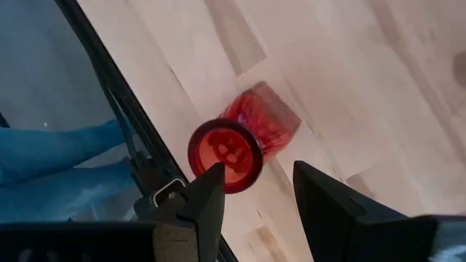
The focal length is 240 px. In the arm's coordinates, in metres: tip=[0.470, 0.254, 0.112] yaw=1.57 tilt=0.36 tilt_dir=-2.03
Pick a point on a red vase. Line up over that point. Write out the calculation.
Red vase: pixel (244, 142)
Where the gripper would land: (261, 169)
Gap right in the picture ≈ -0.008 m
Gap up in the picture ≈ 0.013 m
Picture right, in the arm's axes = (cos(yaw), sin(yaw)) = (cos(1.57), sin(1.57)) = (0.001, 1.000)
Picture up, in the arm's axes = (-sin(yaw), cos(yaw)) = (-1.000, 0.001)
Move = gap right × picture right + gap up × picture up = -0.008 × (0.001, 1.000) + 0.013 × (-1.000, 0.001) = (-0.013, -0.008) m
New position = tip + move = (0.470, 0.254) + (-0.013, -0.008) = (0.457, 0.246) m
Distance to move = √((-0.013)² + (-0.008)²) = 0.015 m
Lined up already (within 0.02 m)? 0.015 < 0.02, so yes
